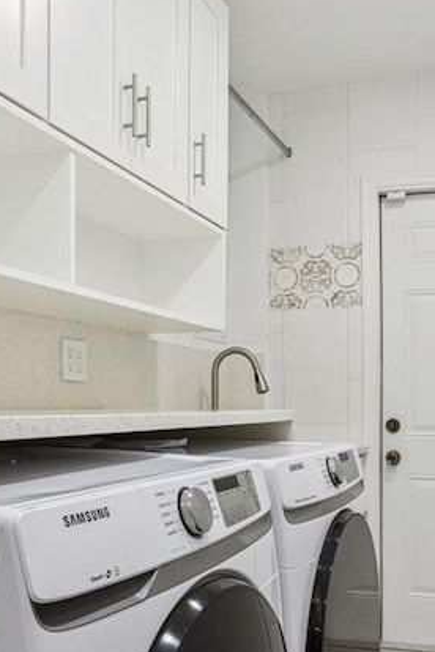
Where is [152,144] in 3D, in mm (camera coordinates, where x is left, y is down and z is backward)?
(164, -465, -2078)

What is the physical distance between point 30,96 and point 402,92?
6.62 ft

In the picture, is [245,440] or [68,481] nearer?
[68,481]

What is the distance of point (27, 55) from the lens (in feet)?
5.28

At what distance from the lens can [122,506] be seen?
31.5 inches

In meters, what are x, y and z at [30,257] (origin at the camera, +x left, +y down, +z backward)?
(0.40, -0.14, -1.72)

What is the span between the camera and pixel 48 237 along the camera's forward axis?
1703 millimetres

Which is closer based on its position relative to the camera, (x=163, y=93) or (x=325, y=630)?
(x=325, y=630)

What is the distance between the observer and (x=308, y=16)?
2.78m

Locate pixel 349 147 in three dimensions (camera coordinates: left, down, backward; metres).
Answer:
(-0.57, -0.74, -3.26)

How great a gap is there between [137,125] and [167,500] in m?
1.32

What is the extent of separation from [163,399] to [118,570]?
6.28 ft

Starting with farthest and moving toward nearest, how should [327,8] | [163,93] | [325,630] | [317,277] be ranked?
[317,277] → [327,8] → [163,93] → [325,630]

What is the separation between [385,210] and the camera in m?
3.21

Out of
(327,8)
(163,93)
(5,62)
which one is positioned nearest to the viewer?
(5,62)

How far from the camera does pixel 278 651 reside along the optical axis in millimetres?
1041

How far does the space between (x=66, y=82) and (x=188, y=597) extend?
125cm

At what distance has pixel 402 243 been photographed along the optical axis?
3162 mm

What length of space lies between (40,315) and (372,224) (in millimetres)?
1637

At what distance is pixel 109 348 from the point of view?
7.72 feet

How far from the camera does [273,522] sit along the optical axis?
1.21 meters

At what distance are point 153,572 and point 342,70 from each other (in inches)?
109

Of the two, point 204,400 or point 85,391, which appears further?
point 204,400
